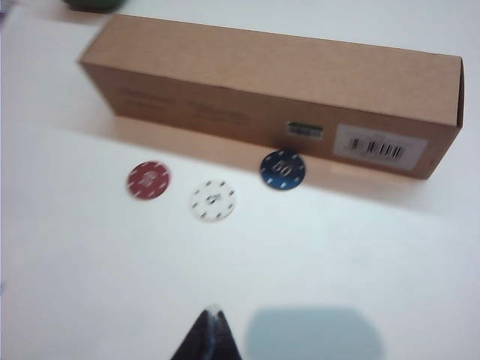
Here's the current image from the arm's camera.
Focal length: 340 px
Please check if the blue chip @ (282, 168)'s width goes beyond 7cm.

No.

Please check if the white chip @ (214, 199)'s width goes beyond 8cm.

No.

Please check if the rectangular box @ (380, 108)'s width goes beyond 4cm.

Yes.

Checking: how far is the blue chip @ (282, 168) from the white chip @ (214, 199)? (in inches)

2.5in.

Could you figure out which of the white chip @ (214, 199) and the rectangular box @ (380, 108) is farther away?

The white chip.

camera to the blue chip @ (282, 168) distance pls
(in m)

0.289m.

